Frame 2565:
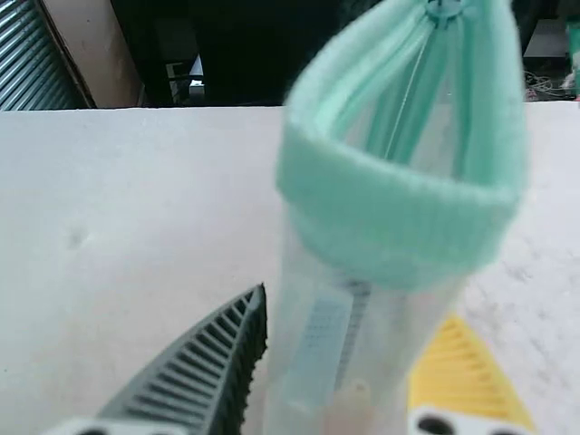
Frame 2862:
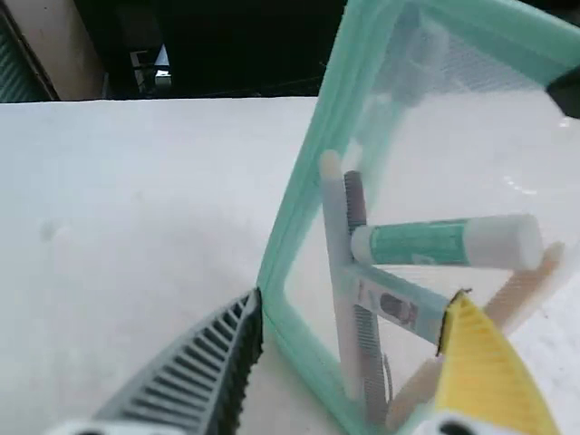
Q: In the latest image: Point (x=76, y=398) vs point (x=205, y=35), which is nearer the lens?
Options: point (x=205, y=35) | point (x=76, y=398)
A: point (x=76, y=398)
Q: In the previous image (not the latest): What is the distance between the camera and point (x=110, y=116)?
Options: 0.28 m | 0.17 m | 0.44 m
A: 0.44 m
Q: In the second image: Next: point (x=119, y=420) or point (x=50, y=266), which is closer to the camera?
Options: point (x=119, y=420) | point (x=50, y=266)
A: point (x=119, y=420)
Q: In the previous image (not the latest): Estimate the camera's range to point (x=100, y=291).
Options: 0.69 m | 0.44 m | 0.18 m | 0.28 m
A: 0.28 m
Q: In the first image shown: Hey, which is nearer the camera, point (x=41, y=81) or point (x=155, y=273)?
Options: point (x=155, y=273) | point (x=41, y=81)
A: point (x=155, y=273)
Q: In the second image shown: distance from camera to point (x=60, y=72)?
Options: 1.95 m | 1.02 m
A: 1.02 m
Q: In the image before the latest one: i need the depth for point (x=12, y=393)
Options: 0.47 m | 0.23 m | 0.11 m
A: 0.23 m
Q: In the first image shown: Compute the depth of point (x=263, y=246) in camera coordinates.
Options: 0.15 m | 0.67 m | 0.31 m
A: 0.31 m
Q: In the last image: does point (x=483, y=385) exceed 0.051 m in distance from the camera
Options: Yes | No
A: Yes
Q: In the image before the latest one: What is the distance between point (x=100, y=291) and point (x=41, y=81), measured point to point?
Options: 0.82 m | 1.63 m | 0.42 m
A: 0.82 m
